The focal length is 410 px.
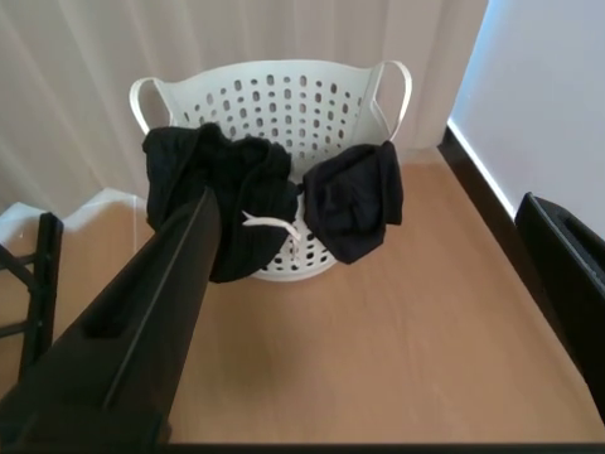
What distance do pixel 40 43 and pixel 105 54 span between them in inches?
4.12

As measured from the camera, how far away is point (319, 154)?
100.4cm

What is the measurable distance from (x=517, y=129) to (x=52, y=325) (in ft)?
3.41

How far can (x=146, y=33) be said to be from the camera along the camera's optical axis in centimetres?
75.7

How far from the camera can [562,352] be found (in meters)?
0.79

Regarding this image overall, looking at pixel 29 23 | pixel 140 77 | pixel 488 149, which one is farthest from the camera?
pixel 488 149

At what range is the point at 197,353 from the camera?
0.82 m

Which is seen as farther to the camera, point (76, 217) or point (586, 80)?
point (76, 217)

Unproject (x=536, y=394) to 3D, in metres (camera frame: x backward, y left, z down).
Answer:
(-0.749, -0.454, 0.325)

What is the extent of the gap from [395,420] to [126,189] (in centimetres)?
80.0

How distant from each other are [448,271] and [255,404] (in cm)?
50.4

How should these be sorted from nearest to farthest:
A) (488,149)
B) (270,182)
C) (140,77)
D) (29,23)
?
(270,182)
(29,23)
(140,77)
(488,149)

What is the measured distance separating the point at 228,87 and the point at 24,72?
1.192 ft

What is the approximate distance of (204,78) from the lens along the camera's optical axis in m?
0.82

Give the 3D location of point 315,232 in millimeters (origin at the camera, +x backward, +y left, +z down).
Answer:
(-632, -22, 9)

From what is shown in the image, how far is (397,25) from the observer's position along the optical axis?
32.18 inches

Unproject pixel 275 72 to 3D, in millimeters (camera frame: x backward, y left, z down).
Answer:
(-872, 56, -327)

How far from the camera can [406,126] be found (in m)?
1.05

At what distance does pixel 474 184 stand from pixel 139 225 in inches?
32.99

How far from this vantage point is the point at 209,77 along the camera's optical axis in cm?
82.5

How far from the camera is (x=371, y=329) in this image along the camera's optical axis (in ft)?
2.75

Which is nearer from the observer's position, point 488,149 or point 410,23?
point 410,23

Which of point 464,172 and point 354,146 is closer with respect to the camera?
point 354,146
